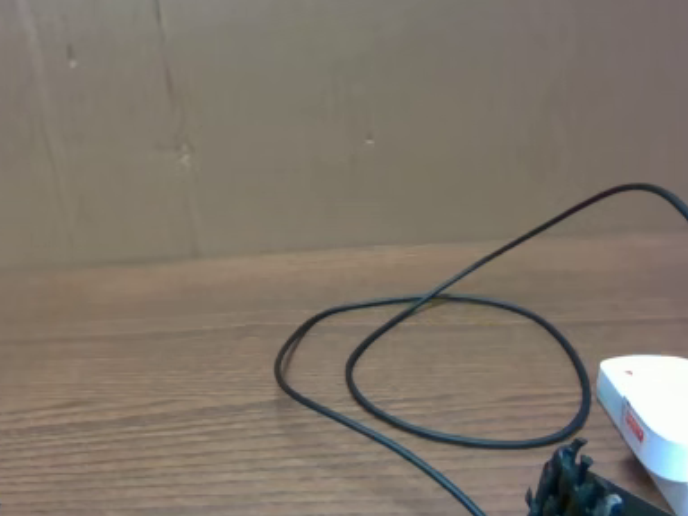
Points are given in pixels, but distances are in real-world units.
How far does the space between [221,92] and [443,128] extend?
0.22 meters

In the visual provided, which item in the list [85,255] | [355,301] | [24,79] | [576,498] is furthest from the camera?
[85,255]

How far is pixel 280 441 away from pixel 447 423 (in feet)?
0.35

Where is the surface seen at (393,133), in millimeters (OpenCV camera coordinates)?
(47, -124, 596)

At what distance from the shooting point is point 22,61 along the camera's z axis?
1.830ft

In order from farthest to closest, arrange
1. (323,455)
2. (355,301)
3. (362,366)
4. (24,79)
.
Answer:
1. (24,79)
2. (355,301)
3. (362,366)
4. (323,455)

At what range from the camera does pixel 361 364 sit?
0.44 m

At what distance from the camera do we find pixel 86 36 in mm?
551

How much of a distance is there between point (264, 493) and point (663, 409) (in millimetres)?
211

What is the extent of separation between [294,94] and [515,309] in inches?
11.34

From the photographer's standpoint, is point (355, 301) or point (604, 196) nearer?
point (355, 301)

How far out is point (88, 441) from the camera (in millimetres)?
373

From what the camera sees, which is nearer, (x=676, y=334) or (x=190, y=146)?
(x=676, y=334)

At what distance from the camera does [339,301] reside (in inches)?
20.97

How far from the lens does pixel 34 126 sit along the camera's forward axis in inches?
22.95

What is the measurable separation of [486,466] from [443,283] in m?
0.23

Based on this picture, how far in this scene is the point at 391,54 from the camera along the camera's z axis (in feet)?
1.86

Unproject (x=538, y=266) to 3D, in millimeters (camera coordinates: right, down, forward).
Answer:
(178, 8, 575)

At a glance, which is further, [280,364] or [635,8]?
[635,8]

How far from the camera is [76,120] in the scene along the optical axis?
0.58m

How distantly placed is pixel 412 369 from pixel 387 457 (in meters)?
0.09

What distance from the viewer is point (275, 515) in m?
0.31

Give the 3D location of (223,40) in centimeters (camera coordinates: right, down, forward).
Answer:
(-11.8, -21.2, 55.8)
